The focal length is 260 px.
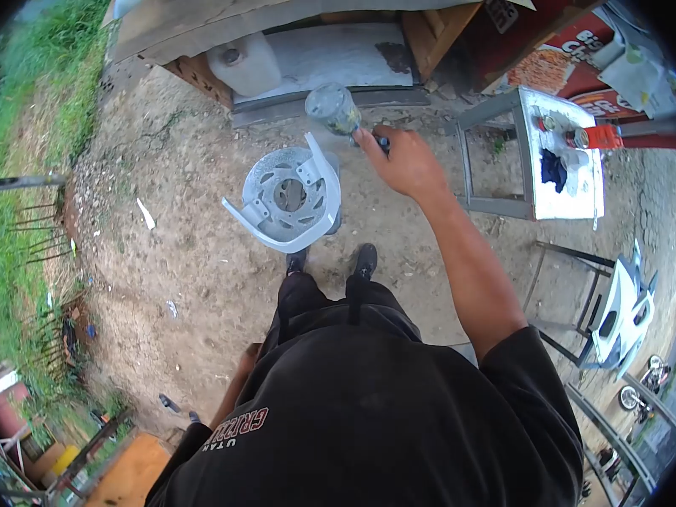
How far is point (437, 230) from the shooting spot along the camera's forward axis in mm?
372

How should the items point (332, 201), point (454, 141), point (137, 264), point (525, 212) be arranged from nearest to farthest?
point (332, 201) < point (525, 212) < point (454, 141) < point (137, 264)

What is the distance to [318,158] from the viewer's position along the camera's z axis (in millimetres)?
575

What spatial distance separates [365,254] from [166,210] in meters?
1.32

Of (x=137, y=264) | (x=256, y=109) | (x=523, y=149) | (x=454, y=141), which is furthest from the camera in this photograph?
(x=137, y=264)

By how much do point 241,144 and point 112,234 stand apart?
130.2 centimetres

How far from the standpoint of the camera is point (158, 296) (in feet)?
5.27

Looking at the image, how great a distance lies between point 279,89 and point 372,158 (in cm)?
102.3

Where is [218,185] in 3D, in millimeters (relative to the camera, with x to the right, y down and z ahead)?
(-704, -413, 1386)

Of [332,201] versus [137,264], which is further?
[137,264]

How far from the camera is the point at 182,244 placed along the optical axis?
4.882 ft

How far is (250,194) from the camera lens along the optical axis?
2.007ft

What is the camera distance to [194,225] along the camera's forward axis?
143.5 cm

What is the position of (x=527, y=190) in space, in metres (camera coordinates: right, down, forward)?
(0.665, -0.225, 0.712)

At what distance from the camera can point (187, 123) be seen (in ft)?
4.21

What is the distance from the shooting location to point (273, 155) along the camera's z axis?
599 mm

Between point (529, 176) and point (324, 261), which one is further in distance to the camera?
point (324, 261)

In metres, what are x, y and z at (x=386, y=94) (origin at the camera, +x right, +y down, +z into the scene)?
(0.255, -0.803, 1.122)

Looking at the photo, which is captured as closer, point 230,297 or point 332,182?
point 332,182

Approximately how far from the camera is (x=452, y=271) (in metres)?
0.37

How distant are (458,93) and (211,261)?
1.81 m

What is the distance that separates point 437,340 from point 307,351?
1474 mm

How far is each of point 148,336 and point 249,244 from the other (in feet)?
4.14
